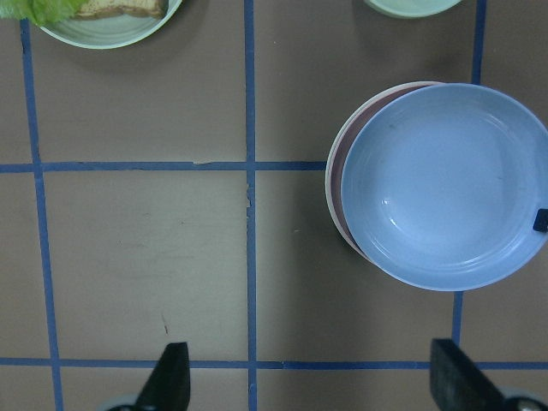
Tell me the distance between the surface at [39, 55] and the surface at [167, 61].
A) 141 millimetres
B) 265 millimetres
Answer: A
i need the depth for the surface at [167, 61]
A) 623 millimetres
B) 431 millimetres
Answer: B
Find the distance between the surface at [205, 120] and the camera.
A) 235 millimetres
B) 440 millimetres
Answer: B
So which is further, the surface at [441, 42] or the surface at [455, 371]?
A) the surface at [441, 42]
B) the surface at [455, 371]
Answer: A
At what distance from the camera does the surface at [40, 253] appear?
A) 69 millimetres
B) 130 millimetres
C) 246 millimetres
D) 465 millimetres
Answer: D
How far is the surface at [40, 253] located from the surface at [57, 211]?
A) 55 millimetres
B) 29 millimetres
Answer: A
